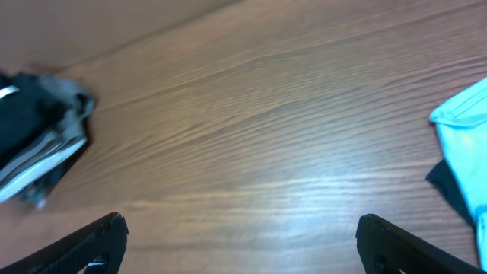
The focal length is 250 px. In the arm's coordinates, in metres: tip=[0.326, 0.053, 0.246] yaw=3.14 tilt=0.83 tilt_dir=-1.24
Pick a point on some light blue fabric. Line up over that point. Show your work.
Light blue fabric: at (459, 116)
Spot straight below the gripper: (308, 226)
Offset right in the image ≈ 0.189 m
Offset up in the image ≈ 0.123 m
Image right, in the arm's axes = (cos(yaw), sin(yaw)) = (cos(3.14), sin(3.14)) = (-1.000, 0.002)
Image up, in the arm's axes = (-sin(yaw), cos(yaw)) = (-0.002, -1.000)
Move = offset right · image right + offset up · image up = 0.189 · (-1.000, 0.002) + 0.123 · (-0.002, -1.000) = (-0.189, -0.123) m
Target = tip + move = (0.326, 0.053) + (-0.189, -0.123) = (0.137, -0.070) m
Length of the move = √((-0.189)² + (-0.123)²) = 0.225 m
Lined up already (within 0.02 m)? 0.225 ≥ 0.02, so no
